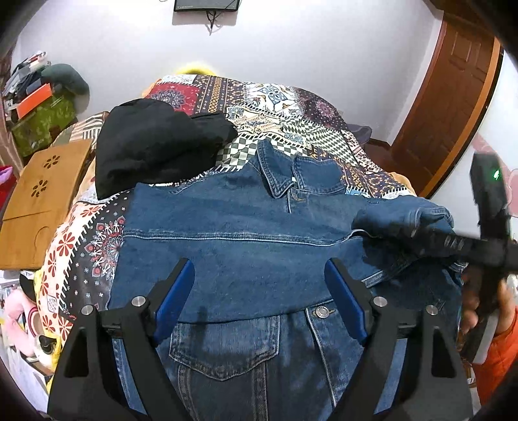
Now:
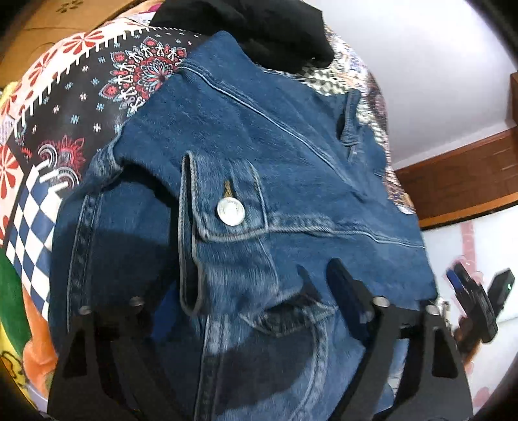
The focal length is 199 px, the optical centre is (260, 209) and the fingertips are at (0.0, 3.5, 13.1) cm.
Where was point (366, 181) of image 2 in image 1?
[322, 209]
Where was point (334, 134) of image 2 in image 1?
[263, 197]
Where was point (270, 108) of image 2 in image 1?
[187, 227]
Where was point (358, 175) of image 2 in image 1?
[306, 212]
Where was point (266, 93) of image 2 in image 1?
[182, 214]
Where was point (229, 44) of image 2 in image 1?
[144, 192]
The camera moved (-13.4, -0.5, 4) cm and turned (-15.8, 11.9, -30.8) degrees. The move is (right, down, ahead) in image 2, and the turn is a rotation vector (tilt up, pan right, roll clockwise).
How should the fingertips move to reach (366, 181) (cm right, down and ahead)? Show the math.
In image 1: (322, 209)
Lens distortion: too large to triangulate
Depth ≈ 30.7 cm
Right of the camera ≈ 18.5 cm
Down from the camera ≈ -4.9 cm
Offset = (right, down, depth) − fingertips = (18.5, -4.9, 30.7) − (0.0, 3.5, 13.1) = (18.5, -8.4, 17.6) cm
Would the fingertips close on that exact spot? no
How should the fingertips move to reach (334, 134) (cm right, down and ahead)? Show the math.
In image 1: (263, 197)
Lens distortion: too large to triangulate
Depth ≈ 26.2 cm
Right of the camera ≈ 10.9 cm
Down from the camera ≈ -11.1 cm
Offset = (right, down, depth) − fingertips = (10.9, -11.1, 26.2) − (0.0, 3.5, 13.1) = (10.9, -14.6, 13.1) cm
Would the fingertips close on that exact spot? no
